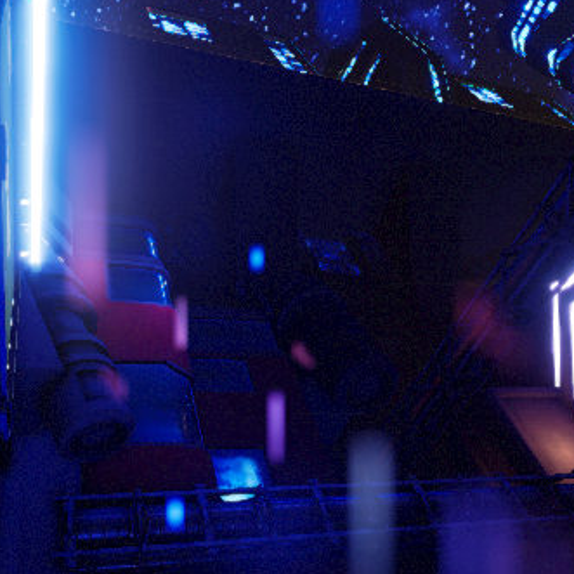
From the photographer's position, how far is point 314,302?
183 feet

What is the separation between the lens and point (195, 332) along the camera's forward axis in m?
43.9

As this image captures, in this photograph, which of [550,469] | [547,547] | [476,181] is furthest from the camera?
[476,181]

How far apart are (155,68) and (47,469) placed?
57.0m

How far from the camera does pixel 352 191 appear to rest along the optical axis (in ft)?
267

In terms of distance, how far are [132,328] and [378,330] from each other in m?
51.0

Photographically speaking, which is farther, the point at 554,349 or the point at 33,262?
the point at 554,349

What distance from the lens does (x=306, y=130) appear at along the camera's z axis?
73.8 metres

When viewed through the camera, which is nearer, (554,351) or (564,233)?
(564,233)

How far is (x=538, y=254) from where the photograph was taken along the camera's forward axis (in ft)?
93.6

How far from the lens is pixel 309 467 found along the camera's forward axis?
3610 centimetres

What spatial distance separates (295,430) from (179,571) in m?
19.3

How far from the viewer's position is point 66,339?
18120 millimetres

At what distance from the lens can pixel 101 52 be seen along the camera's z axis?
2534 inches

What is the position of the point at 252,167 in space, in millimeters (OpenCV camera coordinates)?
(-4656, -14230, 70960)

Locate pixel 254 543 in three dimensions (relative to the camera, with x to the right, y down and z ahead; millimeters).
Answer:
(-1239, 9662, 19706)

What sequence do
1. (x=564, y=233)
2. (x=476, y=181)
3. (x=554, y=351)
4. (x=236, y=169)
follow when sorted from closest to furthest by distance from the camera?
1. (x=564, y=233)
2. (x=554, y=351)
3. (x=236, y=169)
4. (x=476, y=181)

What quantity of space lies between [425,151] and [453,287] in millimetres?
18652

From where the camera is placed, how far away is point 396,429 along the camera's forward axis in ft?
119

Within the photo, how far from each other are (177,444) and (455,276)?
6241 cm

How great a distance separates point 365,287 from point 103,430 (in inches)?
2433

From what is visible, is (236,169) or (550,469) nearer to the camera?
(550,469)

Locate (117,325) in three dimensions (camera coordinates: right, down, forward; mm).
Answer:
(-9422, 2149, 29707)
